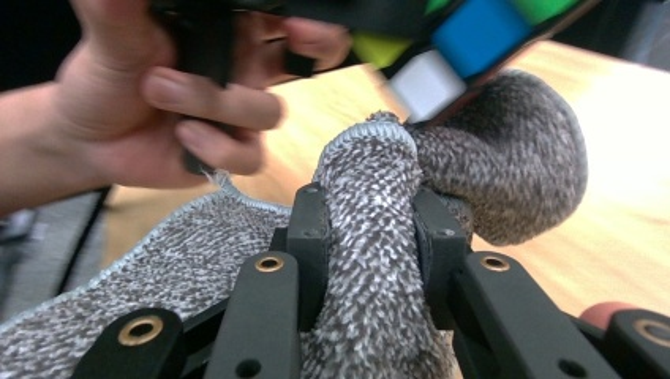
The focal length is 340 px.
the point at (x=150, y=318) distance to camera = 0.060 meters.
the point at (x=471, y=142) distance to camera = 0.121 meters.
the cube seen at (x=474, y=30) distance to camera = 0.081 meters.
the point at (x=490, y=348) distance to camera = 0.057 meters.
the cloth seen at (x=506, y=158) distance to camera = 0.134 meters.
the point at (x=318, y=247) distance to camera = 0.075 meters.
